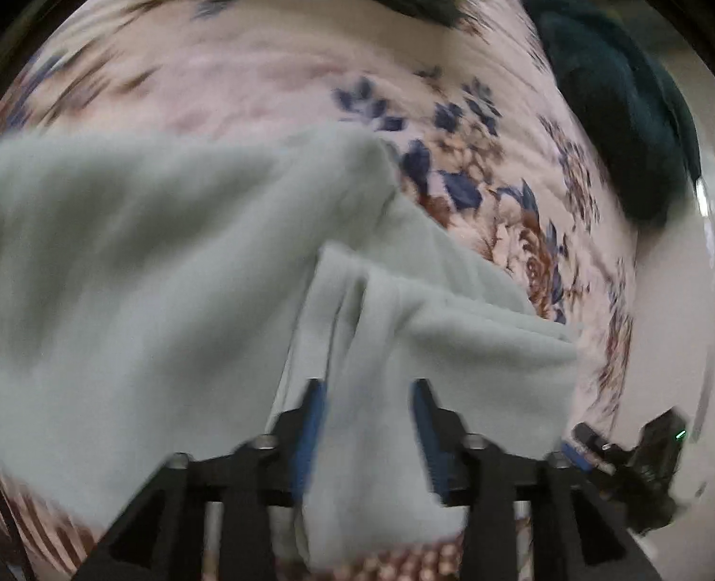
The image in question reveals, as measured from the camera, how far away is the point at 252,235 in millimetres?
133

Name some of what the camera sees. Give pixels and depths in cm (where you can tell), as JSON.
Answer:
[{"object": "floral bed blanket", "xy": [268, 82], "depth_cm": 15.5}, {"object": "dark teal garment", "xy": [616, 106]}]

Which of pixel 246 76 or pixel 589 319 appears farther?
pixel 589 319

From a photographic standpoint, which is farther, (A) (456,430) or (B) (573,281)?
(B) (573,281)

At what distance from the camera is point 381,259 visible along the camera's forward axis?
0.185 m

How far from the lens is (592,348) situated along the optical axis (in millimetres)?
362

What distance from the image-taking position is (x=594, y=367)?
0.373 metres

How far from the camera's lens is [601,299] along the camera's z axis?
378 millimetres

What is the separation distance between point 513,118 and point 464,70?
8.7 centimetres

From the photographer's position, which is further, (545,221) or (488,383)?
(545,221)

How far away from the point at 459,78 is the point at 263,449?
35.3cm

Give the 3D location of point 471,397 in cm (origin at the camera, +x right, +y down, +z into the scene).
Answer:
(7.9, 7.4, 17.9)

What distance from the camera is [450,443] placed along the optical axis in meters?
0.079

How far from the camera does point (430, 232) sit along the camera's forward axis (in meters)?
0.198

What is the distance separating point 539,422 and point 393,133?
0.865 ft

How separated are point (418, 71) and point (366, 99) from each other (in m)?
0.084

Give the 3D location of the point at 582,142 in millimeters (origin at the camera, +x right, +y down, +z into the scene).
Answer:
(442, -306, 387)

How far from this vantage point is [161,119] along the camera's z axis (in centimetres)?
12.6
